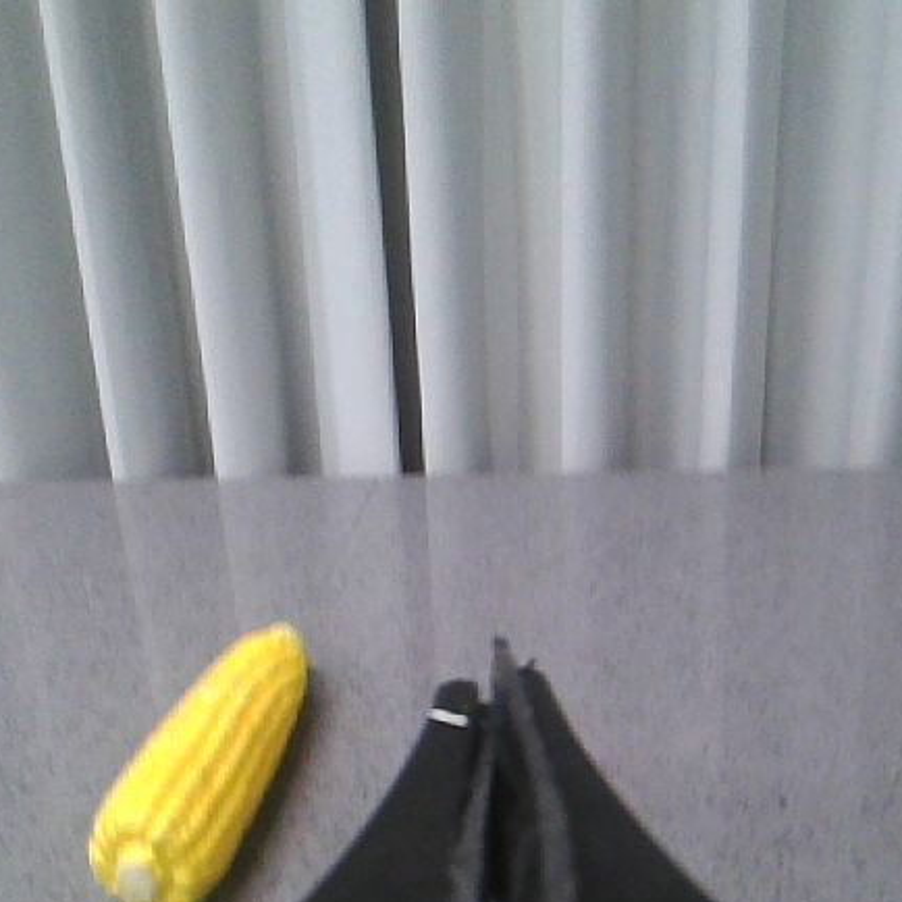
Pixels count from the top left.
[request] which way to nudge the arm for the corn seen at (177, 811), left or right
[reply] Left, that's it.
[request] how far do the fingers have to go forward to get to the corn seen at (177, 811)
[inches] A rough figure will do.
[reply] 8 in more.
